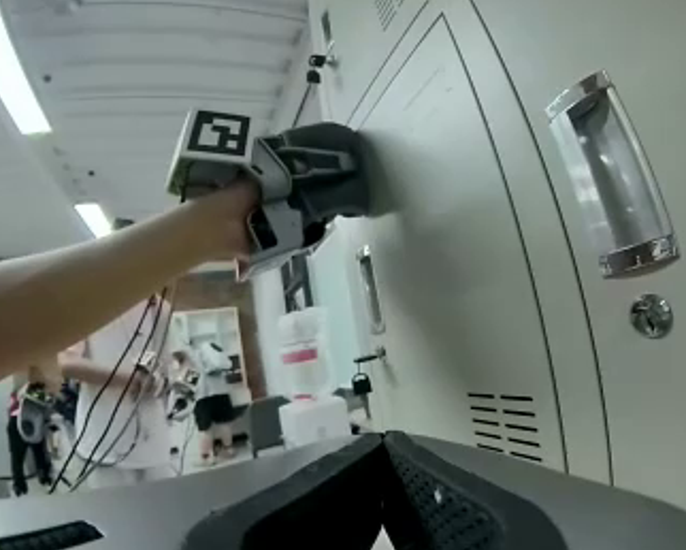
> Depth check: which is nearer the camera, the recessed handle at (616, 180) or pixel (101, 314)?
the recessed handle at (616, 180)
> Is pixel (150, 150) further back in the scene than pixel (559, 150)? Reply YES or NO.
YES
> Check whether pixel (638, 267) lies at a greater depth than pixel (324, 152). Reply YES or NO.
NO
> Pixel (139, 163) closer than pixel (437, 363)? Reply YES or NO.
NO
